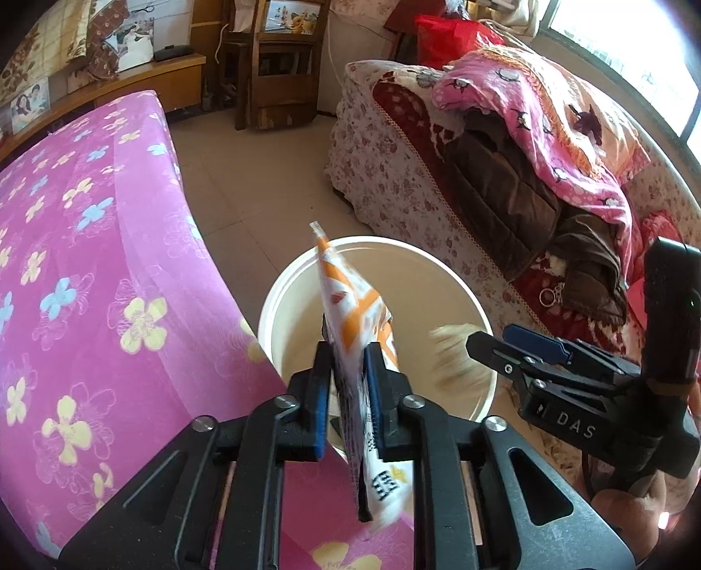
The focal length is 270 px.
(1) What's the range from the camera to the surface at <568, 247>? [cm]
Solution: 36.6 cm
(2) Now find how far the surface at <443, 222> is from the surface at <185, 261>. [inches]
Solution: 21.1 in
